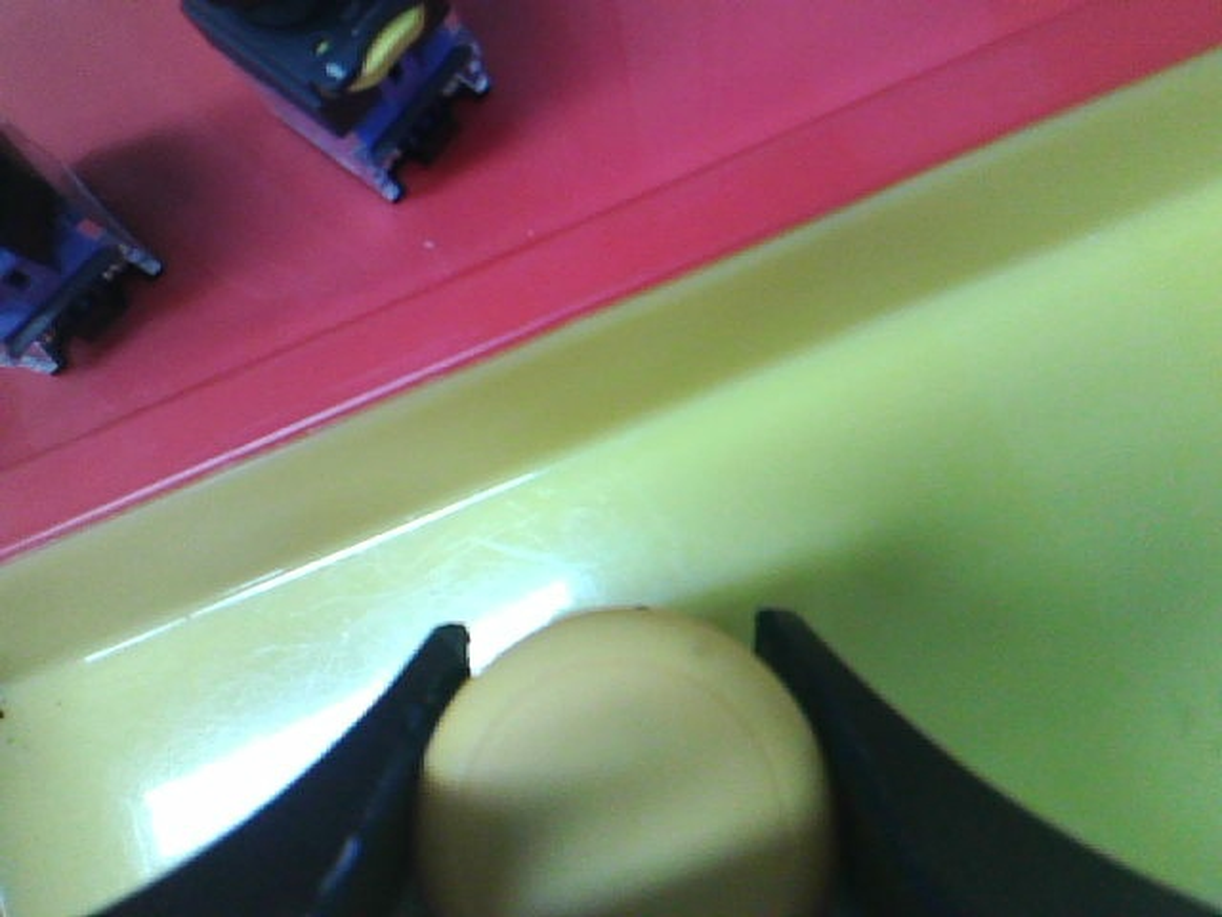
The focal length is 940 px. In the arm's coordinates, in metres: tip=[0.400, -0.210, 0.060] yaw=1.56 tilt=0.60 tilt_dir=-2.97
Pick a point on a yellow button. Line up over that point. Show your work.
Yellow button: pixel (627, 774)
Going straight down, the gripper lands at: (629, 694)
Gap right in the picture ≈ 0.004 m
Gap up in the picture ≈ -0.005 m
Picture right, in the arm's axes = (cos(yaw), sin(yaw)) = (cos(1.56), sin(1.56)) = (0.011, 1.000)
Picture up, in the arm's axes = (-sin(yaw), cos(yaw)) = (-1.000, 0.011)
Move = gap right * picture right + gap up * picture up = 0.004 * (0.011, 1.000) + (-0.005) * (-1.000, 0.011) = (0.005, 0.004) m
Goal = tip + move = (0.400, -0.210) + (0.005, 0.004) = (0.405, -0.206) m
Length of the move = sqrt(0.005^2 + 0.004^2) = 0.006 m
Lined up before moving (within 0.02 m)? 0.006 < 0.02, so yes
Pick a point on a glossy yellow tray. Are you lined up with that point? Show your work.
Glossy yellow tray: pixel (934, 459)
Going straight down, the gripper lands at: (629, 694)
Gap right in the picture ≈ 0.048 m
Gap up in the picture ≈ 0.037 m
Picture right, in the arm's axes = (cos(yaw), sin(yaw)) = (cos(1.56), sin(1.56)) = (0.011, 1.000)
Picture up, in the arm's axes = (-sin(yaw), cos(yaw)) = (-1.000, 0.011)
Move = gap right * picture right + gap up * picture up = 0.048 * (0.011, 1.000) + 0.037 * (-1.000, 0.011) = (-0.036, 0.048) m
Goal = tip + move = (0.400, -0.210) + (-0.036, 0.048) = (0.364, -0.162) m
Length of the move = sqrt((-0.036)^2 + 0.048^2) = 0.060 m
Lined up (within 0.02 m)? 0.060 >= 0.02, so no
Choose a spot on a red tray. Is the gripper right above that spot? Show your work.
Red tray: pixel (631, 134)
Going straight down, the gripper lands at: (629, 694)
Gap right in the picture ≈ -0.002 m
Gap up in the picture ≈ 0.100 m
Picture right, in the arm's axes = (cos(yaw), sin(yaw)) = (cos(1.56), sin(1.56)) = (0.011, 1.000)
Picture up, in the arm's axes = (-sin(yaw), cos(yaw)) = (-1.000, 0.011)
Move = gap right * picture right + gap up * picture up = -0.002 * (0.011, 1.000) + 0.100 * (-1.000, 0.011) = (-0.100, -0.001) m
Goal = tip + move = (0.400, -0.210) + (-0.100, -0.001) = (0.300, -0.211) m
Length of the move = sqrt((-0.100)^2 + (-0.001)^2) = 0.100 m
Lined up (within 0.02 m)? 0.100 >= 0.02, so no
